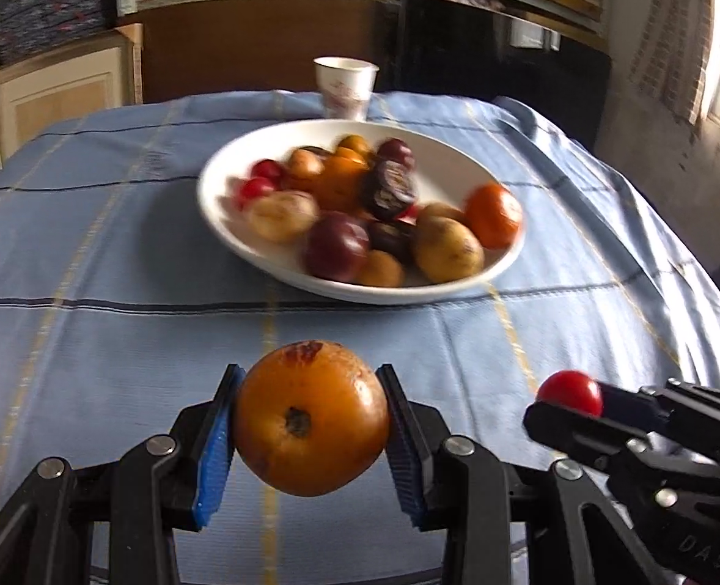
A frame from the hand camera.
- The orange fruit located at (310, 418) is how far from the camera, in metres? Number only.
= 0.090
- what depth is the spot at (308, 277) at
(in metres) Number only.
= 0.201
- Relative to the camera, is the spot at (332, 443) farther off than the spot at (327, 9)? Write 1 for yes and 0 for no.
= 0
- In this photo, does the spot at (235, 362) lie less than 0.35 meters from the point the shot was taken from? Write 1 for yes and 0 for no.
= 1
